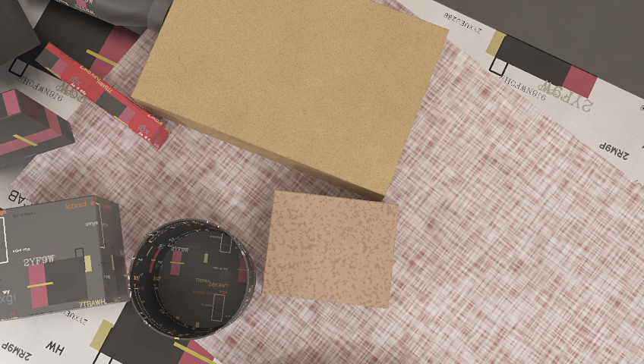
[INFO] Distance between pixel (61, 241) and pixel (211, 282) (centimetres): 11.7 cm
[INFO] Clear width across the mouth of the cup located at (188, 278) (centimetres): 8.0 cm
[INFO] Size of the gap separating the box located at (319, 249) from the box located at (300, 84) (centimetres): 0.6 cm
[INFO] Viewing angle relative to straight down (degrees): 8 deg
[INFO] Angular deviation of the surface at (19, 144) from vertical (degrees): 0 deg
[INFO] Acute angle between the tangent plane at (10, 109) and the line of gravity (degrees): 90 deg
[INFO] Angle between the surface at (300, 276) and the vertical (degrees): 90 deg
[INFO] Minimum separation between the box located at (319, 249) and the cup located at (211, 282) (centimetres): 0.7 cm
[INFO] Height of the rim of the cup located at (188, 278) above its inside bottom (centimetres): 7.5 cm
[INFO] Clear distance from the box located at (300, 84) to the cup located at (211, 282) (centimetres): 6.6 cm
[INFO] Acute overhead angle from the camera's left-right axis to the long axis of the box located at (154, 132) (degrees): 36 deg
